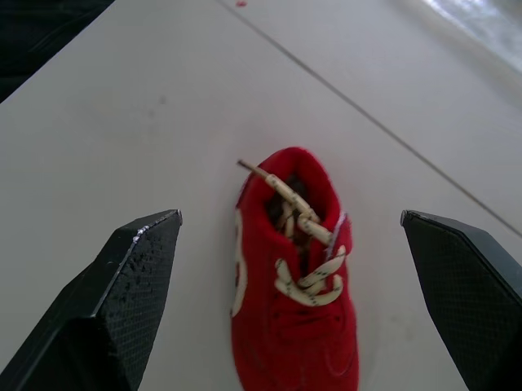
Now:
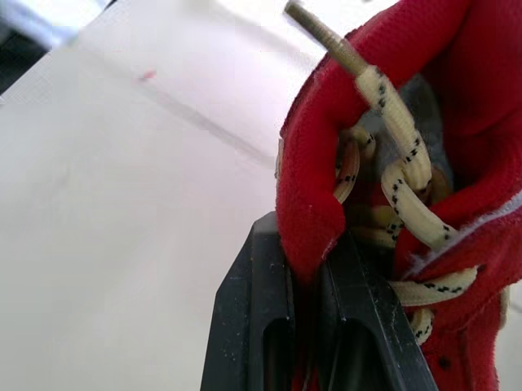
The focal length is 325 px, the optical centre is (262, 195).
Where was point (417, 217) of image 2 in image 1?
moved
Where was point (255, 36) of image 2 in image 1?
out of view
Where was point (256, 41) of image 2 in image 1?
out of view
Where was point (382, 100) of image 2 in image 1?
moved
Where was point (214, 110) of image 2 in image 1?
[303, 49]
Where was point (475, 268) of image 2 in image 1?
on the gripper
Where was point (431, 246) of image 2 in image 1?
on the gripper
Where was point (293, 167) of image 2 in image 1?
moved
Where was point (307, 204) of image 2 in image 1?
moved
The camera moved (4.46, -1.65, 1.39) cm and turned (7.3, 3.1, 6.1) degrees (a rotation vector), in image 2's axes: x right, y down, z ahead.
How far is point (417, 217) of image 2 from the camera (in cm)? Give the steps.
Same point in image 1: it moved, so can't triangulate
Depth ~ 6.2 cm
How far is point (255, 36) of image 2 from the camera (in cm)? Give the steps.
Same point in image 1: out of view, so can't triangulate
Depth ~ 28.0 cm
